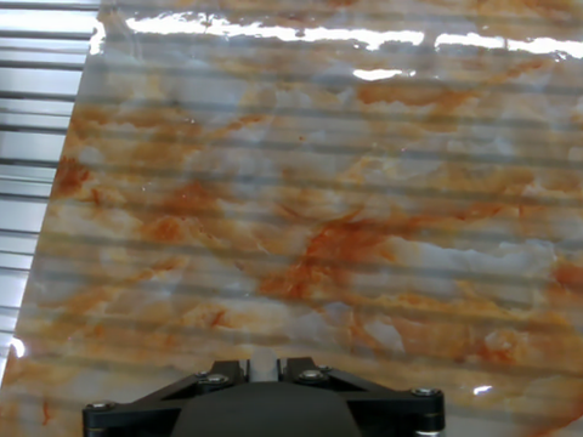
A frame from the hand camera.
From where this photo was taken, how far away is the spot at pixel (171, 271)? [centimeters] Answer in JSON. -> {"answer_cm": 54.6}
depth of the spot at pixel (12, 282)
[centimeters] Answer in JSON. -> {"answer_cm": 55.6}
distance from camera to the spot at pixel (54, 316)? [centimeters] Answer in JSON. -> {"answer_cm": 54.2}
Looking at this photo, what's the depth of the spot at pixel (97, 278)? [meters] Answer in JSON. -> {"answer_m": 0.550}
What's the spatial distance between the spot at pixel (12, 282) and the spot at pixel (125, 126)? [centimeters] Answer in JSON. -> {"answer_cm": 20.2}
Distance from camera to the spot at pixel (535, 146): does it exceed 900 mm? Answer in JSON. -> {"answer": false}
